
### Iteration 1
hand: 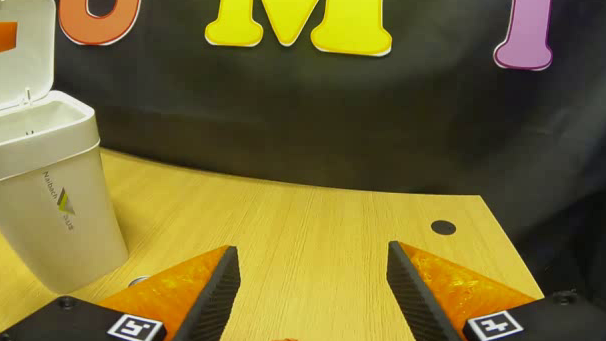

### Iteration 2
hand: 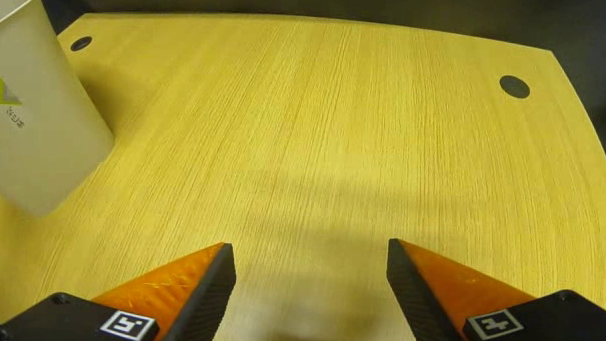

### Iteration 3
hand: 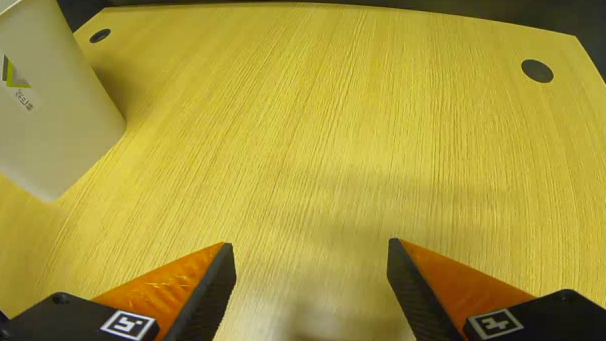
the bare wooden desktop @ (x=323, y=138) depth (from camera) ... 33.9 centimetres
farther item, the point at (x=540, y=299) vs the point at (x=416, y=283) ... the point at (x=416, y=283)
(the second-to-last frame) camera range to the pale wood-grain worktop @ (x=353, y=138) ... 36.7 centimetres
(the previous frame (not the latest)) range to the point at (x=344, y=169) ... 34.5 centimetres
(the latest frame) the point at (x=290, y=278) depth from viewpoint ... 26.6 centimetres
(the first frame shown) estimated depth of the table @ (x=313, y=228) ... 59.6 centimetres
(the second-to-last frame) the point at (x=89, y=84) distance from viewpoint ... 43.9 centimetres
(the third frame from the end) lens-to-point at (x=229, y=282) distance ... 13.9 centimetres
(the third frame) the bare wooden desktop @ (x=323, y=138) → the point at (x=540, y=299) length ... 28.5 centimetres
